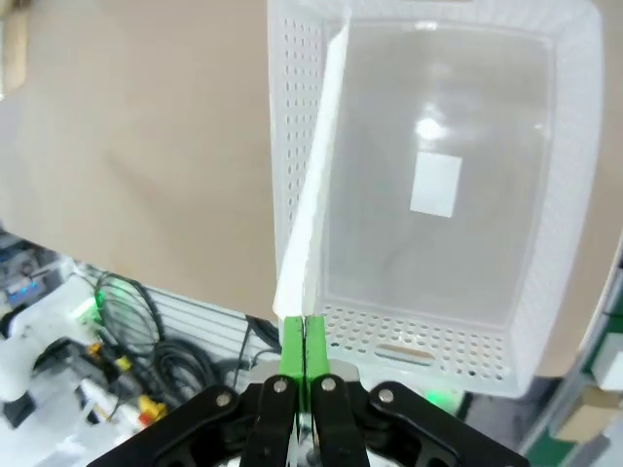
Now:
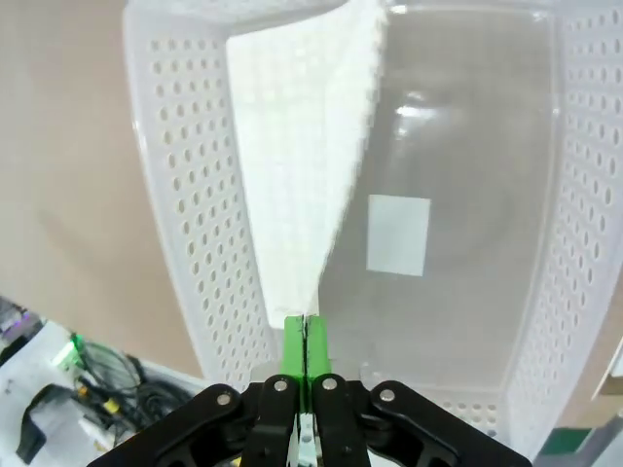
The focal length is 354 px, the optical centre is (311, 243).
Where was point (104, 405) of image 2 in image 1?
[116, 361]
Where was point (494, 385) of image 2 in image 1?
[500, 323]
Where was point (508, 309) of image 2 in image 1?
[513, 253]
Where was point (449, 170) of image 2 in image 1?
[475, 140]
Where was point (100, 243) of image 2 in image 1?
[172, 183]
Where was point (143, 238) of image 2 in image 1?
[219, 179]
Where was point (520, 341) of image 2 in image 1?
[521, 282]
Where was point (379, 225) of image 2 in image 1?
[422, 176]
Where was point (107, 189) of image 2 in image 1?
[192, 134]
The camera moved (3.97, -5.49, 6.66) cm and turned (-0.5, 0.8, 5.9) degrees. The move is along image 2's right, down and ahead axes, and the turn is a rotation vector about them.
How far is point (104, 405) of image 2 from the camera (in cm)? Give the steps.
In image 1: (116, 361)
Lens distortion: too large to triangulate
Depth ≈ 70.3 cm
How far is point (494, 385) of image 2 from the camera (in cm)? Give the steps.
In image 1: (500, 323)
Lens distortion: too large to triangulate
Depth ≈ 23.0 cm
